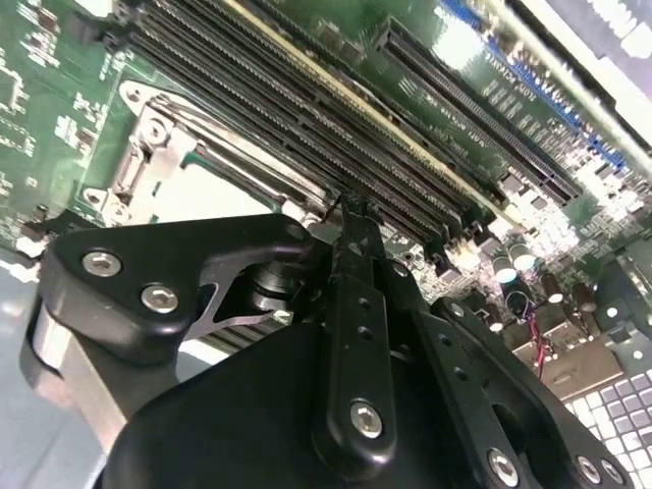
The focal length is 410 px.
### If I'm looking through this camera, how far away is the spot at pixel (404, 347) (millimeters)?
96 millimeters or so.

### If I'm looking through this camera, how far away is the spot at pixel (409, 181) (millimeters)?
153 millimeters or so.

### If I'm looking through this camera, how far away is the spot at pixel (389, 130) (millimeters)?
142 millimeters or so.

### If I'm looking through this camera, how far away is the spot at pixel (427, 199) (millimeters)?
158 millimeters or so.

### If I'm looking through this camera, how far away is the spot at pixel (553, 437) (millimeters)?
81 millimeters or so.

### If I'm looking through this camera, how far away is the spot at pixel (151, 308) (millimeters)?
67 millimeters or so.

